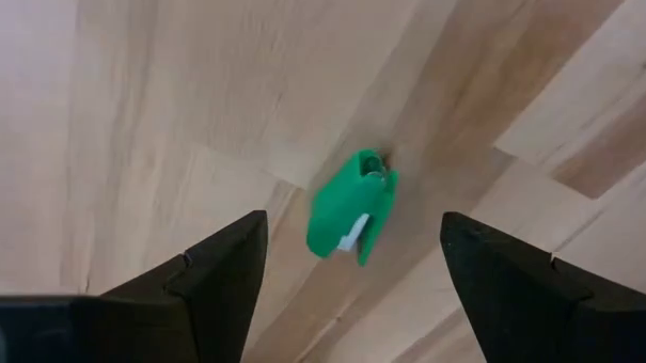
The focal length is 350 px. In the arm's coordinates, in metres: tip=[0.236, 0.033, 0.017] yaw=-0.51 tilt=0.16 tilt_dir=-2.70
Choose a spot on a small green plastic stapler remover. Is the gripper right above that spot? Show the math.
Small green plastic stapler remover: at (351, 208)
Going straight down, the gripper lands at: (357, 225)
Error right in the picture ≈ -0.003 m
Error up in the picture ≈ 0.007 m
Picture right, in the arm's axes = (cos(yaw), sin(yaw)) = (cos(-0.51), sin(-0.51)) = (0.873, -0.488)
Picture up, in the arm's axes = (-sin(yaw), cos(yaw)) = (0.488, 0.873)
Move = error right × picture right + error up × picture up = -0.003 × (0.873, -0.488) + 0.007 × (0.488, 0.873) = (0.001, 0.008) m
New position = tip + move = (0.236, 0.033) + (0.001, 0.008) = (0.237, 0.041) m
Length of the move = √(0.001² + 0.008²) = 0.008 m
Lined up (within 0.02 m)? 0.008 < 0.02, so yes
